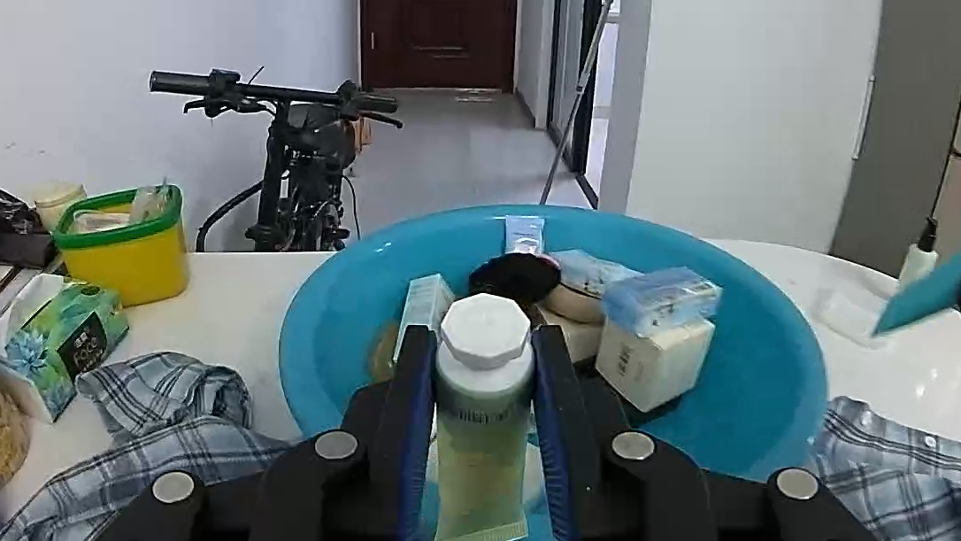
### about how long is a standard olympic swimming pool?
an olympic swimming pool is 50 metres long.

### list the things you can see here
there's a blue basin with small boxes and packs in it, a tube in a gripper, a yellow tub with a green rim, a green tissue pack, plaid cloth, a bike and a door.

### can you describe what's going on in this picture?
a black gripper is holding a tube with a white cap over a blue basin full of small boxes and packs. the basin sits on a white table with some plaid cloth and a yellow tub nearby. behind it there's a bike against the wall and a hallway leading to a dark reddish-brown door.

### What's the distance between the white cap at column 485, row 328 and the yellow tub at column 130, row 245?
0.477 meters

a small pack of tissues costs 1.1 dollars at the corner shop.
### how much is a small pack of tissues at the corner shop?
1.1 dollars

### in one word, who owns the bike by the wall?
unknown

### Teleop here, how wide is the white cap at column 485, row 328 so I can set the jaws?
0.016 meters

